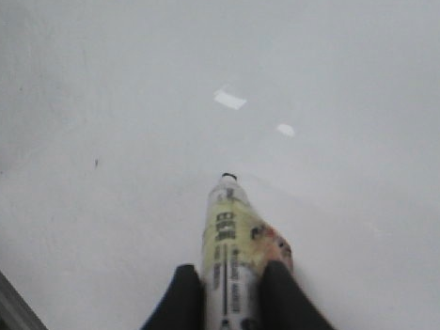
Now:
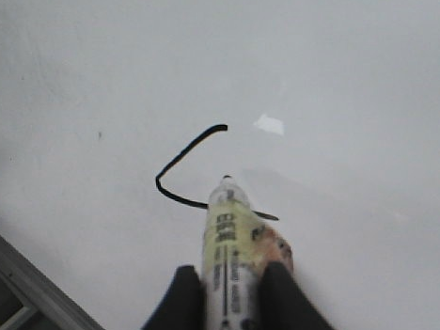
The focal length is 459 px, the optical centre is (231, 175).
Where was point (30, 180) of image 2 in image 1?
[20, 198]
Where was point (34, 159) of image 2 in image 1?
[26, 177]
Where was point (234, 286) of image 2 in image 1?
moved
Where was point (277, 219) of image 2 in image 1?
hidden
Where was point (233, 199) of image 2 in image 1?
moved
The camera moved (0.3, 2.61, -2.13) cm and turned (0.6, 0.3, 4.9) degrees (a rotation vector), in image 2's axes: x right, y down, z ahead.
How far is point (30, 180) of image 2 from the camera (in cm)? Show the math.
Match in image 1: (20, 198)
Lens distortion: small
With the camera's turn undone = (20, 198) rotated by (-0.6, -0.3, -4.9) degrees = (20, 221)
Parallax in y = 221 - 180 = 41 px
Pixels from centre = 221 - 175 = 46 px
Depth = (focal length × move down - pixels from centre × move ahead) / parallax = (459 × 2.61 - 46 × (-2.13)) / 41 = (1197.99 - (-97.98)) / 41 = 1295.97 / 41 = 31.6 cm
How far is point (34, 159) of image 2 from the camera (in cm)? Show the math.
Match in image 1: (26, 177)
Lens distortion: small
With the camera's turn undone = (26, 177) rotated by (-0.6, -0.3, -4.9) degrees = (24, 199)
Parallax in y = 199 - 159 = 40 px
Pixels from centre = 199 - 175 = 24 px
Depth = (focal length × move down - pixels from centre × move ahead) / parallax = (459 × 2.61 - 24 × (-2.13)) / 40 = (1197.99 - (-51.12)) / 40 = 1249.11 / 40 = 31.2 cm
